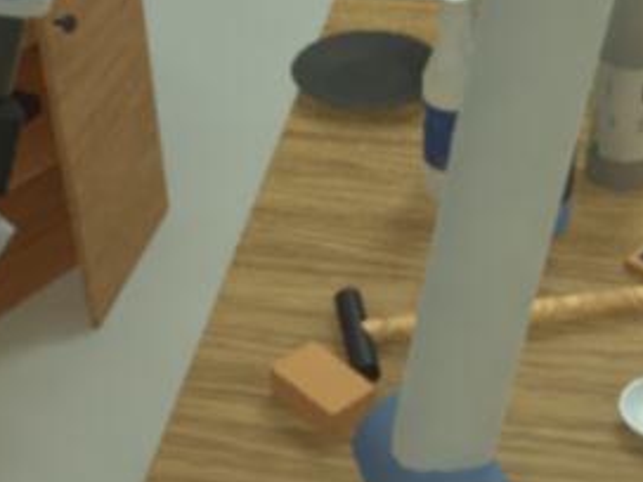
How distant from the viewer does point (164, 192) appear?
2640 mm

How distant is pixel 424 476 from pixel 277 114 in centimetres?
192.6

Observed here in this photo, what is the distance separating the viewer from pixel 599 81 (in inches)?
58.55

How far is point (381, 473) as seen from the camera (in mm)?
1078

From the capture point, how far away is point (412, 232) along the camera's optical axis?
150.2 cm

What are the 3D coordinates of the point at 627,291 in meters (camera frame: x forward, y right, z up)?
(1.375, 0.291, -0.048)

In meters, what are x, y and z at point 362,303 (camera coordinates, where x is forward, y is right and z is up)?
(1.385, 0.039, -0.059)

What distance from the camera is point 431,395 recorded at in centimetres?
101.5

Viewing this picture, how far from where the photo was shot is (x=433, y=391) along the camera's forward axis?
1.011m

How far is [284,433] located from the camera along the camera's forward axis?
1280 millimetres

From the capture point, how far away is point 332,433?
1262 millimetres
